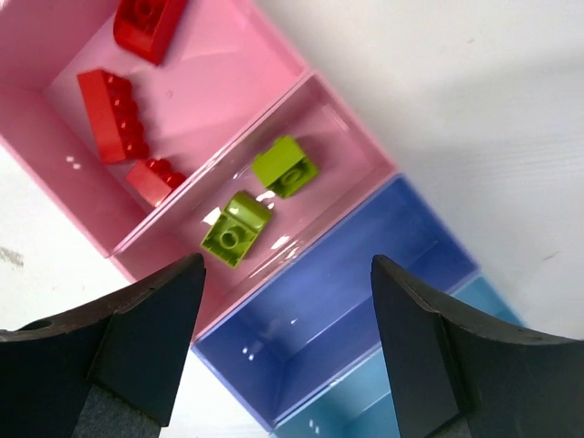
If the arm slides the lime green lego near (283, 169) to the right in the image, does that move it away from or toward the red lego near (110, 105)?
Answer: away from
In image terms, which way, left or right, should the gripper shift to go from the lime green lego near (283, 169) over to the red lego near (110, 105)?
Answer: left
